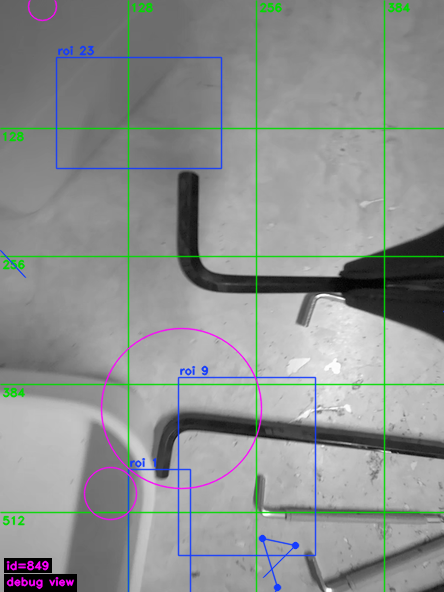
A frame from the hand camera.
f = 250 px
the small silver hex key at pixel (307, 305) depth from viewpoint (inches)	7.9
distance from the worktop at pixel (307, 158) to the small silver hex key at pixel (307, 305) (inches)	4.7
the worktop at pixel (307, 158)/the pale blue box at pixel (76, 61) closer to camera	pale blue box
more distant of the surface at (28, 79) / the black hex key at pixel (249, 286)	surface at (28, 79)
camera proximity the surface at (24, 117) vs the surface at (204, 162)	surface at (24, 117)
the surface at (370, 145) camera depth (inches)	8.1
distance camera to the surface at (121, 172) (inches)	7.5
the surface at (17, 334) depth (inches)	7.1
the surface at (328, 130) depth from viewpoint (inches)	8.0
